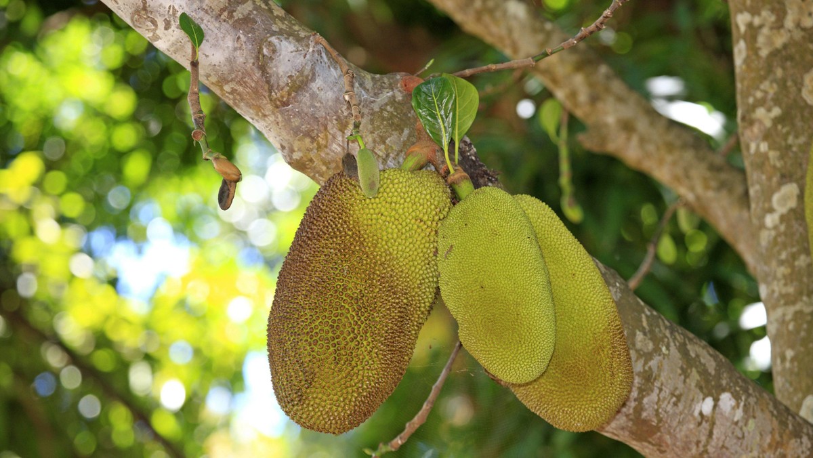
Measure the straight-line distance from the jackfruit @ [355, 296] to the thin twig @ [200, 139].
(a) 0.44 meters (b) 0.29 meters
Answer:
(b) 0.29 meters
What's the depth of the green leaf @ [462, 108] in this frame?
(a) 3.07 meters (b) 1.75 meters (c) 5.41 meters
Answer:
(b) 1.75 meters
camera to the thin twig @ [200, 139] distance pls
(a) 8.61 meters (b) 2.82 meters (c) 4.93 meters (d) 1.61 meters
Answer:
(d) 1.61 meters
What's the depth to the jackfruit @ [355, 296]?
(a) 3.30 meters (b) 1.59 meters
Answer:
(b) 1.59 meters
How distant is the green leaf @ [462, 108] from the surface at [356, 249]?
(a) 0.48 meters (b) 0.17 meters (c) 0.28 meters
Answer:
(c) 0.28 meters
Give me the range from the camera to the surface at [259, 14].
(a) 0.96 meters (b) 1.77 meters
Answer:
(b) 1.77 meters
